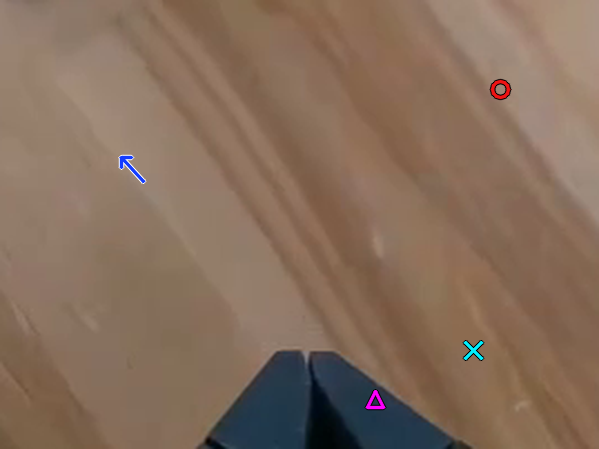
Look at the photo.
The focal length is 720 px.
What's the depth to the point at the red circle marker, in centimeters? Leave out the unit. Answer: 16.6
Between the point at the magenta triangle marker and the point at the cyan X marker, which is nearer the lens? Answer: point at the magenta triangle marker
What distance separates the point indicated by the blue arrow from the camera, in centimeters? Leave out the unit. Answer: 15.1
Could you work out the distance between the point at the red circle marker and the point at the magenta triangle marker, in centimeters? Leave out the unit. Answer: 10.0
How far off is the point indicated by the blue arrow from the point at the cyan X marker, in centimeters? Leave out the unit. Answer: 8.6
